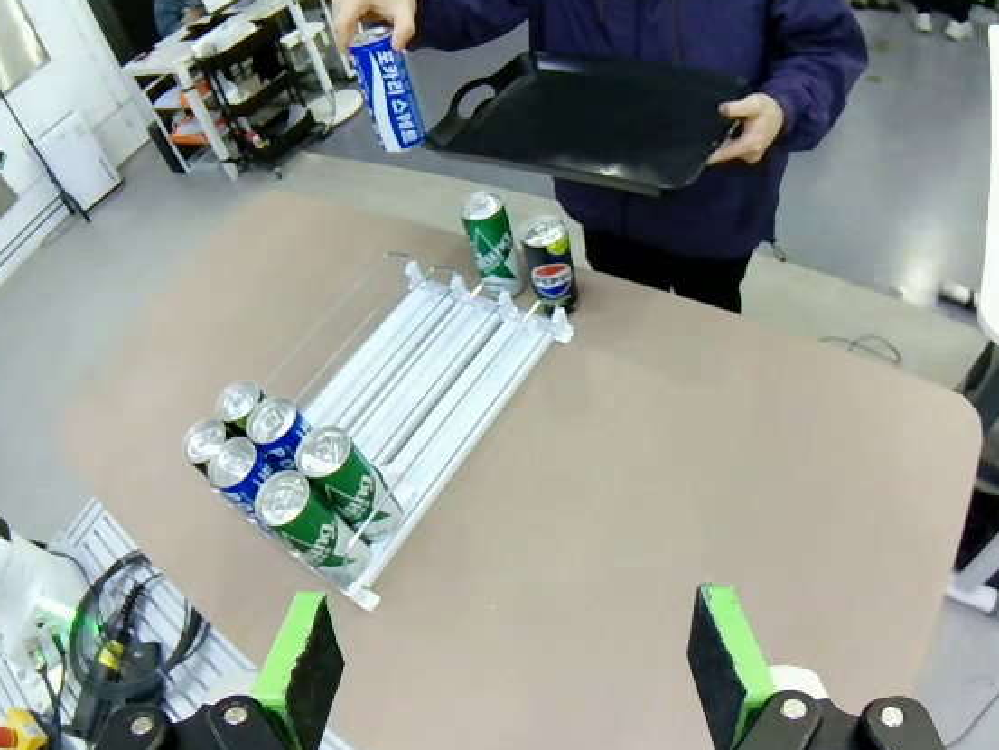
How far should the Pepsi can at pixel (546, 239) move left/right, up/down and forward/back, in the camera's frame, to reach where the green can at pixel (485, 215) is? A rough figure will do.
67 mm to the left, then 31 mm up, then 17 mm forward
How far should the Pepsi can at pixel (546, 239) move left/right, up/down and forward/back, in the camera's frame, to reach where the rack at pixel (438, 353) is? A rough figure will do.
125 mm to the left, then 117 mm down, then 76 mm forward
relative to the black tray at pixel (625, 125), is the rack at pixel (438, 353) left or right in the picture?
left
